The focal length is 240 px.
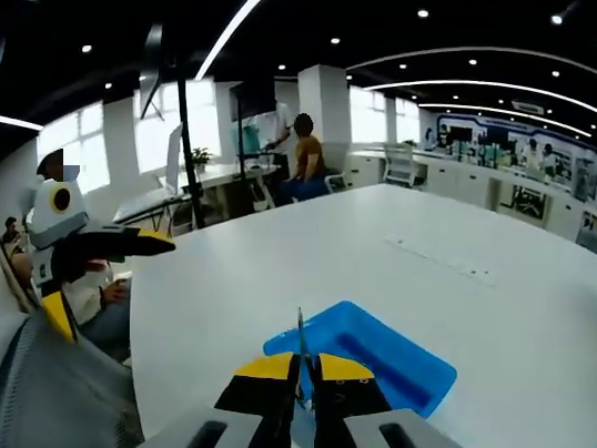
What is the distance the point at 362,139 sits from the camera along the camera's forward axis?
5.10 m

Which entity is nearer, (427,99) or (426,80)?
(426,80)

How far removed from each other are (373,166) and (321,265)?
9.585 feet

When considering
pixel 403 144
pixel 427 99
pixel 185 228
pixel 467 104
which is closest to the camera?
pixel 185 228

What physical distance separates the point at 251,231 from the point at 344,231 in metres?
0.26

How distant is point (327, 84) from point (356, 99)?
54.90 inches

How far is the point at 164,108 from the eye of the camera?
3.33 m

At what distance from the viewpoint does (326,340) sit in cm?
26.6

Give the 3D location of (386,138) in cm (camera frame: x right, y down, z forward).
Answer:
(224.5, -225.1, 544.6)

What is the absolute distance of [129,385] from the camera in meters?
0.19

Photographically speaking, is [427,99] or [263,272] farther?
[427,99]

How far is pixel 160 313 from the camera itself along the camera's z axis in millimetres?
336

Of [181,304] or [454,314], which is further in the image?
[181,304]

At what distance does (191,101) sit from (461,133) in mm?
5485

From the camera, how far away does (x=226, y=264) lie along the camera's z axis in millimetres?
492

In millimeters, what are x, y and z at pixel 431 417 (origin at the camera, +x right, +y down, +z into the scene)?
(135, 194, 146)

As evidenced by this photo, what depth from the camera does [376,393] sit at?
0.200ft

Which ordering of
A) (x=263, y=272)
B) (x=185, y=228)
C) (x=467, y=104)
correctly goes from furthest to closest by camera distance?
(x=467, y=104) → (x=185, y=228) → (x=263, y=272)

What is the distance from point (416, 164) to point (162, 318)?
2996mm

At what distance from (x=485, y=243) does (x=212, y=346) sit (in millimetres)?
664

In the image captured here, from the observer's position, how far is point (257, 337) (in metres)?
0.29

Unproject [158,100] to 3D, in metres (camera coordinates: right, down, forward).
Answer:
(-2.507, -2.270, 3.216)

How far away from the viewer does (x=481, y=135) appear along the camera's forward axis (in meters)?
3.81
